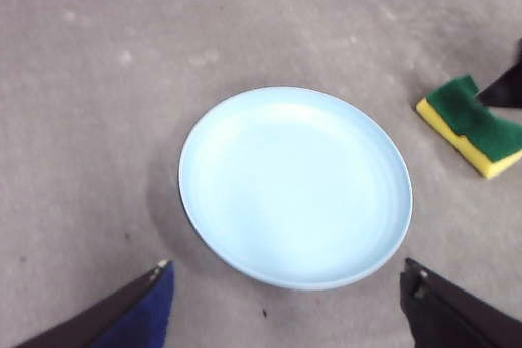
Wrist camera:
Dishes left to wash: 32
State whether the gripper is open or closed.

Open

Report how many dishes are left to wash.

There are 32 dishes left to wash.

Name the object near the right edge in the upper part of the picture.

A sponge

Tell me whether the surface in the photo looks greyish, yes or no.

Yes, the surface looks greyish.

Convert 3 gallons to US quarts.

12 quarts

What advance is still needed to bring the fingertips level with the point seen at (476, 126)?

12.9 inches

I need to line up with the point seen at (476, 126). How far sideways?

right 7.3 inches

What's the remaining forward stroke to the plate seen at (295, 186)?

10.5 inches

